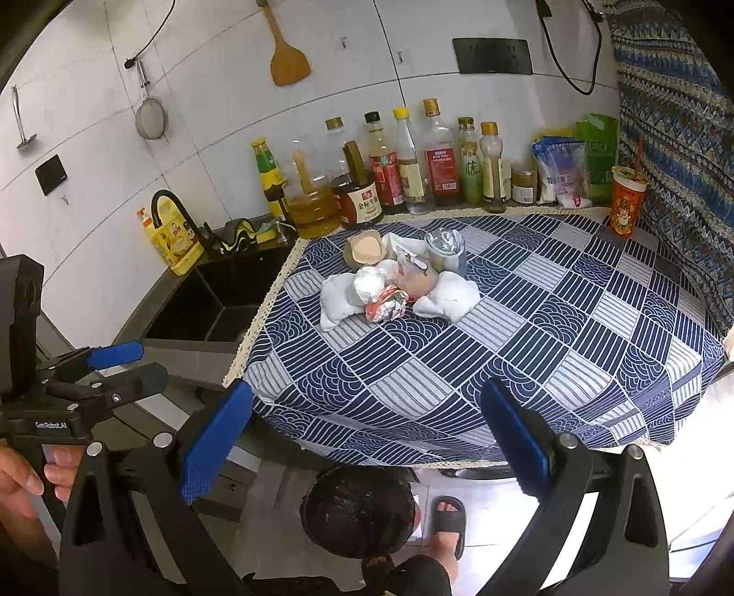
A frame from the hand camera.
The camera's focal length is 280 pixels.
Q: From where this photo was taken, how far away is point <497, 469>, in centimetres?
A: About 59.9 centimetres.
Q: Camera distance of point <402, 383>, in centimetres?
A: About 33.0 centimetres.
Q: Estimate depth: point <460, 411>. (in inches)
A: Maybe 11.8 inches.
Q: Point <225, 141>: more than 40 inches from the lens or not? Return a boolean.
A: false
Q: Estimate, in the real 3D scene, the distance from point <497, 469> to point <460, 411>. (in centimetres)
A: Straight line: 49.9 centimetres.
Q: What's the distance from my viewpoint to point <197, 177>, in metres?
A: About 0.703 metres from the camera.
